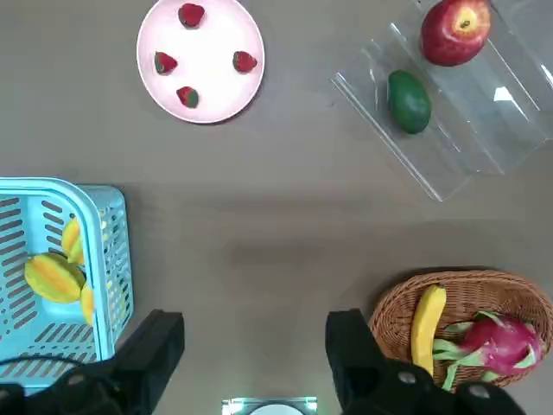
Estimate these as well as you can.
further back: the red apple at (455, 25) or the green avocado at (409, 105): green avocado
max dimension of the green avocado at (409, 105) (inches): 3.8
